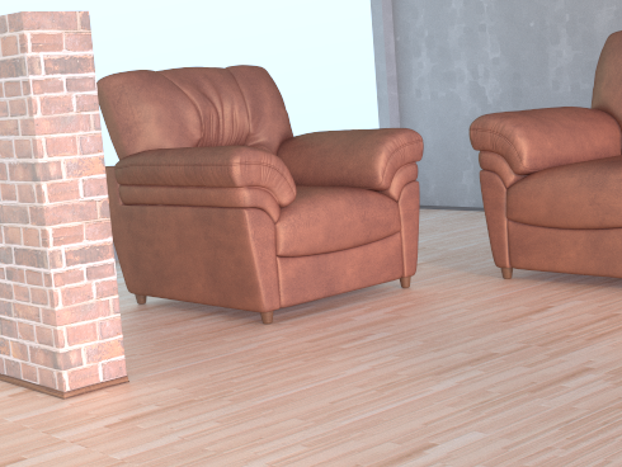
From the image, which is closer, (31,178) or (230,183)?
(31,178)

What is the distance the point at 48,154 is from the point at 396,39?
4.26 meters

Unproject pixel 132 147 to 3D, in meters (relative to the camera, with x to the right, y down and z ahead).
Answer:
(-0.67, -0.33, 4.33)

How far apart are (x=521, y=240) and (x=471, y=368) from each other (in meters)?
1.29

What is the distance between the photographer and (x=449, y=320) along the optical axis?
3753mm

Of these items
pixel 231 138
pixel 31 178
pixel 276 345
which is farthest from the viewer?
pixel 231 138

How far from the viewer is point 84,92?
124 inches

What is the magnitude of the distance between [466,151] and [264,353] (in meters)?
3.52

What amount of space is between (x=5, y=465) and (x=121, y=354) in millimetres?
693

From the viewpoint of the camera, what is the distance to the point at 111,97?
14.3ft

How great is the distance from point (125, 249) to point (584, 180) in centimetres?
178

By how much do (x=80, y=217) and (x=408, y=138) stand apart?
5.12ft

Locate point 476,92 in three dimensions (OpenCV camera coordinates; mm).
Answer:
(980, -837, 6614)

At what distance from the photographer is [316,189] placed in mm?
4157

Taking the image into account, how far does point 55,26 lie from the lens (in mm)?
3094

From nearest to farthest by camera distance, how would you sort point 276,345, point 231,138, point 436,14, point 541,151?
1. point 276,345
2. point 541,151
3. point 231,138
4. point 436,14

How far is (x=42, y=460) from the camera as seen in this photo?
2635 millimetres

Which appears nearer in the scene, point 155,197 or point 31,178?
point 31,178

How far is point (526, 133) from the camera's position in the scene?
4260 millimetres

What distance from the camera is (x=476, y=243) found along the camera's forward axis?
5440 millimetres

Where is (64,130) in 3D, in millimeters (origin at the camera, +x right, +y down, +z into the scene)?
(-672, -282, 3125)

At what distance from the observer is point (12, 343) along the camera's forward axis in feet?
11.0

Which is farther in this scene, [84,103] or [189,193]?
[189,193]
